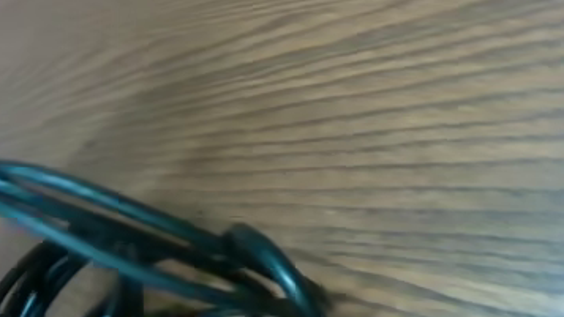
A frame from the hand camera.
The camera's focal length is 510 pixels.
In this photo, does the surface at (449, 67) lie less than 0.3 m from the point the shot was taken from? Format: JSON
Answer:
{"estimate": true}
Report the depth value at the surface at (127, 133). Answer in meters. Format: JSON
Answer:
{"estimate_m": 0.310}
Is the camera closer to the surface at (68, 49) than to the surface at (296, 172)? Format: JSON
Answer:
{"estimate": false}
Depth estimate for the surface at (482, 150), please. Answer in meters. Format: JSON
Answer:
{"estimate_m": 0.167}
